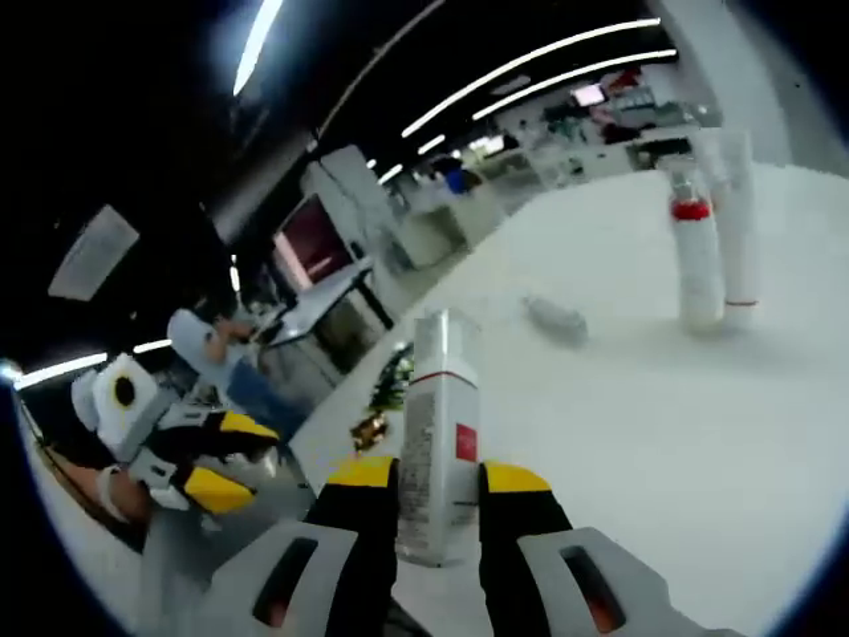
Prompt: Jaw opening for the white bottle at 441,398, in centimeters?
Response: 3.0

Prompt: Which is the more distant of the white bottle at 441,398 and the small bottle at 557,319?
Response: small bottle

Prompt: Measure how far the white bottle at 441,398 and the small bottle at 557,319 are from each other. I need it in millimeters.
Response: 233

